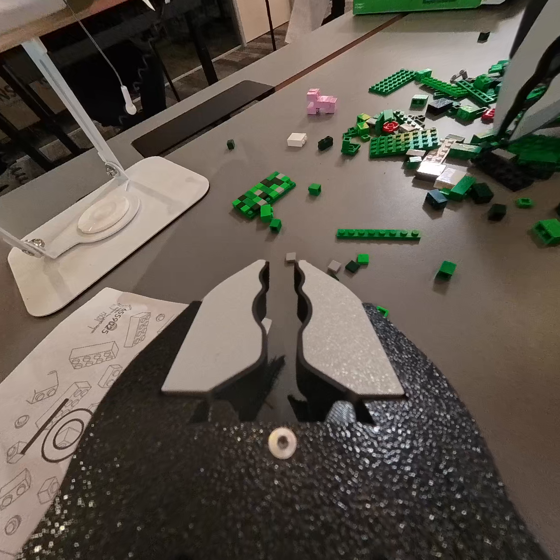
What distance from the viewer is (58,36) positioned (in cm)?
102.8

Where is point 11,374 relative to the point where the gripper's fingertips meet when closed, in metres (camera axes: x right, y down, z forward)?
(-0.181, 0.073, 0.014)

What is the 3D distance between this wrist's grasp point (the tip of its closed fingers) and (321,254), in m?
0.065

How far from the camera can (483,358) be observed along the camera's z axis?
13.4 centimetres

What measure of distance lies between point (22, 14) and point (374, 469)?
0.340 m

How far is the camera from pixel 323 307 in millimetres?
93

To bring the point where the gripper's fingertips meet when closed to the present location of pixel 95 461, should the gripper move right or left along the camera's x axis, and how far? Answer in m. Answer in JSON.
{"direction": "left", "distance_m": 0.040}

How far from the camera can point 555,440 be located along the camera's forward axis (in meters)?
0.111

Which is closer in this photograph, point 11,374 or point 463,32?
point 11,374

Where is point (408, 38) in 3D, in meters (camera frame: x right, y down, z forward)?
(0.223, -0.420, 0.409)

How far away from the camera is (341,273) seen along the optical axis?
184mm

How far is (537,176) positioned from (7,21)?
421 millimetres

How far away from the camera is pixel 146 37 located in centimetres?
115.0

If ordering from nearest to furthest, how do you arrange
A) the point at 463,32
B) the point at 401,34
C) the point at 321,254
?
the point at 321,254
the point at 463,32
the point at 401,34

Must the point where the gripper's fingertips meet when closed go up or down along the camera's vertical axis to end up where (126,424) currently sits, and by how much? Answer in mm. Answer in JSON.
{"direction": "down", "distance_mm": 44}

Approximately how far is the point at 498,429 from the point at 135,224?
1.120 ft

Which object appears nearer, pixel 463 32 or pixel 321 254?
pixel 321 254

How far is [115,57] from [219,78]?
203.9 centimetres

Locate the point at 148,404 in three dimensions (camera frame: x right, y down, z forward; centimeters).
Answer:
(-3.4, 3.2, 6.0)

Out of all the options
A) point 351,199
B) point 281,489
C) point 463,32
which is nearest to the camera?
point 281,489

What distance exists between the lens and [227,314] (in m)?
0.089

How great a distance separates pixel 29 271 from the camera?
0.259 metres

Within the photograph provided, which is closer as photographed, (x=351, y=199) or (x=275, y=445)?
(x=275, y=445)

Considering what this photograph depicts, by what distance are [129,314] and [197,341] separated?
154 millimetres

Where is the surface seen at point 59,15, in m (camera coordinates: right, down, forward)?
(-0.189, -0.227, 0.202)

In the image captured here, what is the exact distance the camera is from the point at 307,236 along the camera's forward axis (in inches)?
8.32

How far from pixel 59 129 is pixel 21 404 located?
1871 mm
